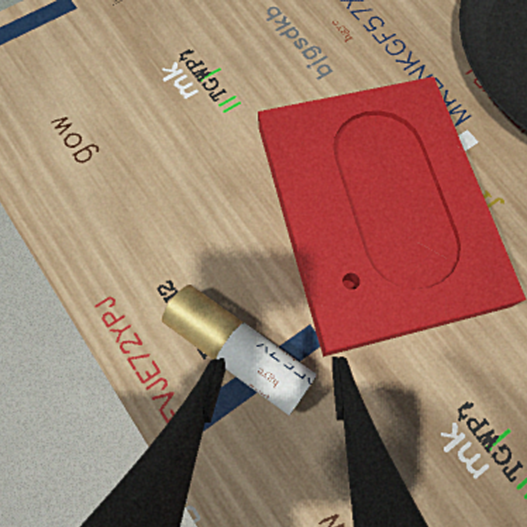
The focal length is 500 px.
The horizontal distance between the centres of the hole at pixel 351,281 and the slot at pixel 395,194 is 5 cm.
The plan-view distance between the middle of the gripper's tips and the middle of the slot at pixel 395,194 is 11 cm.
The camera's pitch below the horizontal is 71°.
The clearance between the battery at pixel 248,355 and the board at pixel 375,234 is 1 cm.
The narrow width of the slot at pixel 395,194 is 5 cm.
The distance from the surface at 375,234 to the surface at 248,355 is 8 cm.
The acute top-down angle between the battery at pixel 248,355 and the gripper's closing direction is 36°.
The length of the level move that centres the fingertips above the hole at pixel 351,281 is 6 cm.
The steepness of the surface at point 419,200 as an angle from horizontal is 0°.
